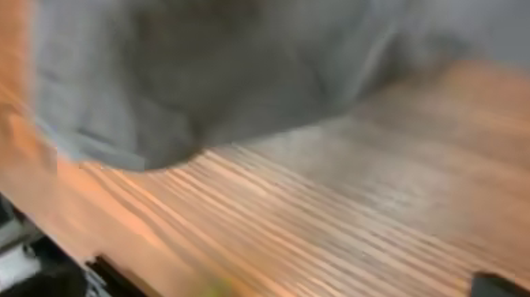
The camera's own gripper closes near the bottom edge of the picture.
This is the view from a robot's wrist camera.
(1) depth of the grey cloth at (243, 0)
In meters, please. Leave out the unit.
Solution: 0.230
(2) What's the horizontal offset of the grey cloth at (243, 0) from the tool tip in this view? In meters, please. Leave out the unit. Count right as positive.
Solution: -0.015
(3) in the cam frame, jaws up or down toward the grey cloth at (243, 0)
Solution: up
